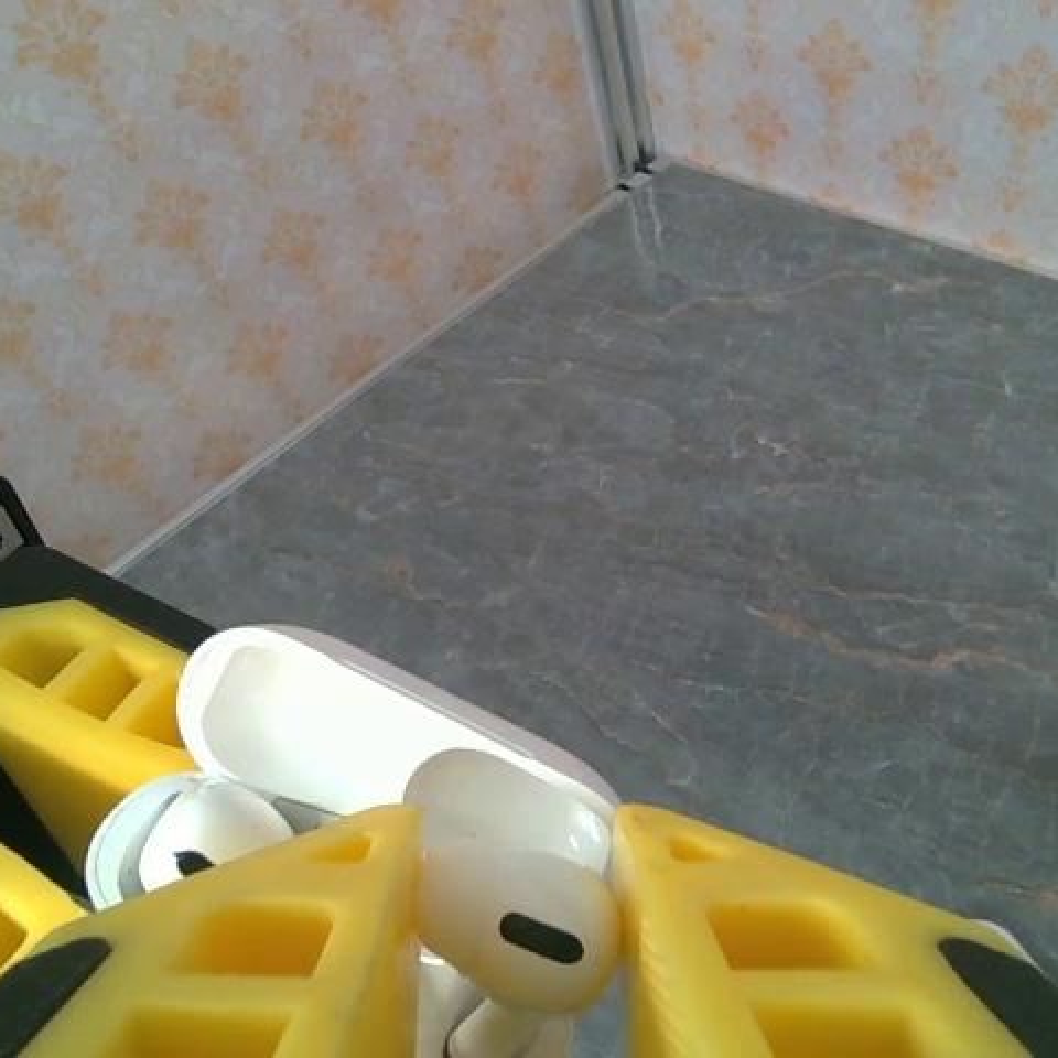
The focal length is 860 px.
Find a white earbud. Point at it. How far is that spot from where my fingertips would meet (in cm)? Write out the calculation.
Where the fingertips would meet: pixel (523, 845), depth ≈ 9.3 cm
White earbud: pixel (523, 920), depth ≈ 8.2 cm
Ahead = object depth - fingertip depth = 8.2 - 9.3 = -1.1 cm
Right of the fingertips ≈ 0.0 cm
Down from the fingertips ≈ 0.3 cm
Total distance = √(ahead² + right² + down²) = √((-1.1)² + 0.0² + 0.3²) = 1.1 cm
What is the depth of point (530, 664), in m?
0.48
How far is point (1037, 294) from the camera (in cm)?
54.9
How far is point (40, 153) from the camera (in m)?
0.54
